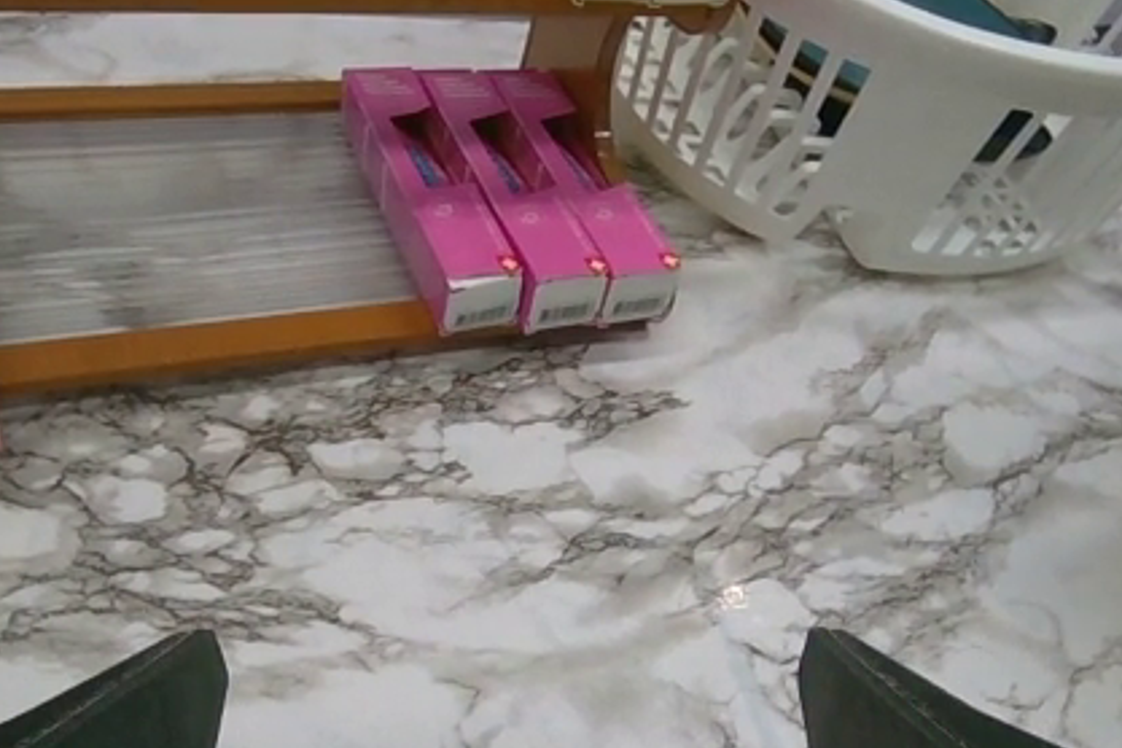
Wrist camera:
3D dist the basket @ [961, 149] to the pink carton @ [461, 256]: 26.4 centimeters.
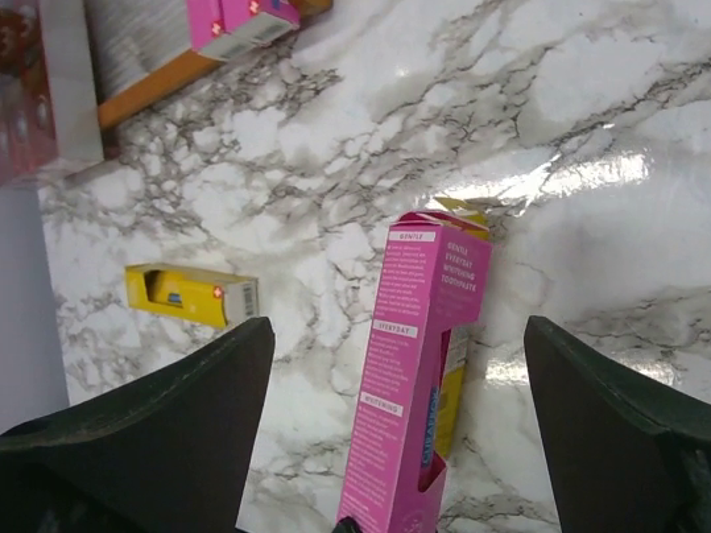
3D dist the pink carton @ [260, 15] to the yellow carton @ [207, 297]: 21.8 centimeters.
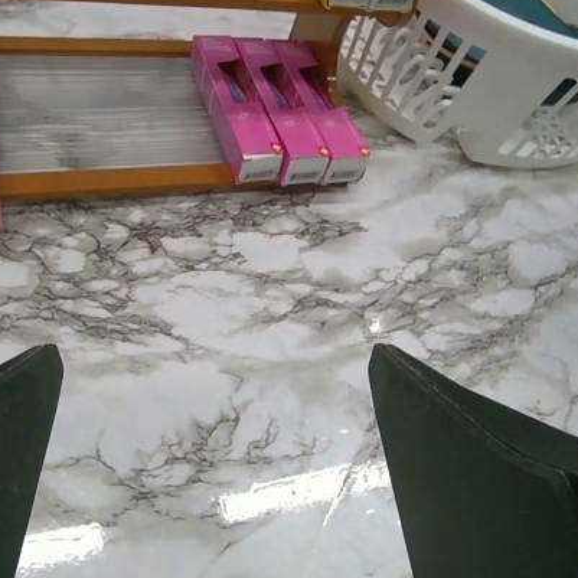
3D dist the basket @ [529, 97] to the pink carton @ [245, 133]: 26.2 centimeters.
